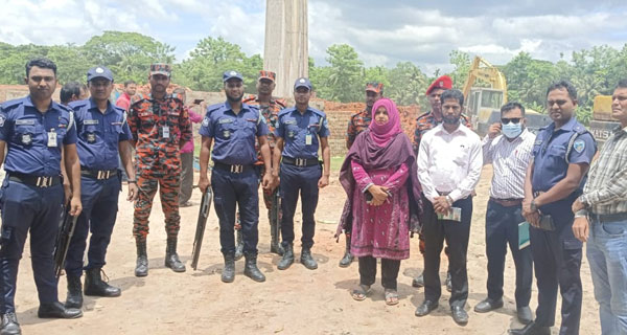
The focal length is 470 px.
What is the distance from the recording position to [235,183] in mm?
4754

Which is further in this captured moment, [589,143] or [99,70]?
[99,70]

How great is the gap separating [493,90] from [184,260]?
18640mm

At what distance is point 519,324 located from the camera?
13.2 ft

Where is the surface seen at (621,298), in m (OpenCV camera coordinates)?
(1.88, 0.80, 2.88)

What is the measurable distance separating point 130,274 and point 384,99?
10.6 feet

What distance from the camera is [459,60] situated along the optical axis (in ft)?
228

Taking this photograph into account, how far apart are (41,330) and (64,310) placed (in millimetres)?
248

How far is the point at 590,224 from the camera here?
3031 mm

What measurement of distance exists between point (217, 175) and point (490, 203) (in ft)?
8.64

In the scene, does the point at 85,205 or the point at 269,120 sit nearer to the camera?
the point at 85,205

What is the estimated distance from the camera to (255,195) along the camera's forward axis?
4914 mm

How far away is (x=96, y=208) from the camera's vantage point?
4.25 m

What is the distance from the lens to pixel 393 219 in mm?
4281

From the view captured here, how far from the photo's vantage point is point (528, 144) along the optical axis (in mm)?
4117

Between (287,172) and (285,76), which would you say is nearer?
(287,172)

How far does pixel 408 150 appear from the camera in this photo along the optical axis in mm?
4258

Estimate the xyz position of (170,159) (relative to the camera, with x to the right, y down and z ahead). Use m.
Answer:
(-1.47, -0.08, 4.86)

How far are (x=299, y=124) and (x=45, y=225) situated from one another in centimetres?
267

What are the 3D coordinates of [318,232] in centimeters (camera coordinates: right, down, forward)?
(7, 96, 693)

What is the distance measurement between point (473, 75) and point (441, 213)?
21.9m

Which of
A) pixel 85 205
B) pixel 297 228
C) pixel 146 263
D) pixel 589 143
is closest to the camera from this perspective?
pixel 589 143

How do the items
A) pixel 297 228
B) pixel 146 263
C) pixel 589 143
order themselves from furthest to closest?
1. pixel 297 228
2. pixel 146 263
3. pixel 589 143
